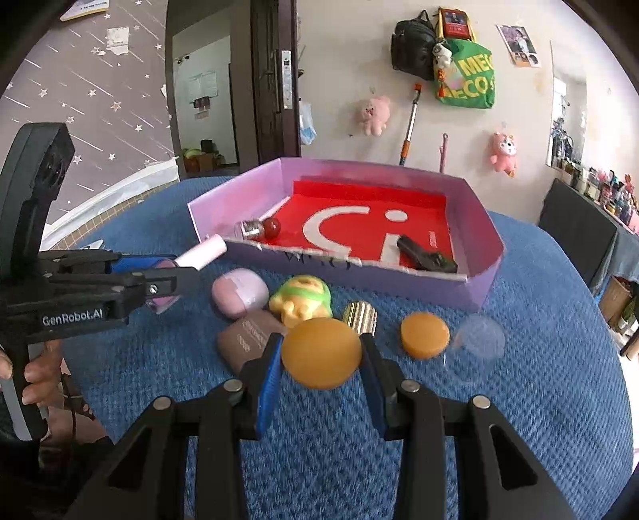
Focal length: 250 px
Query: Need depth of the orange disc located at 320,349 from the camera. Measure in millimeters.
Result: Roughly 109 mm.
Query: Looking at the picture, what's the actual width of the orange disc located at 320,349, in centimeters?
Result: It's about 3.6 cm across.
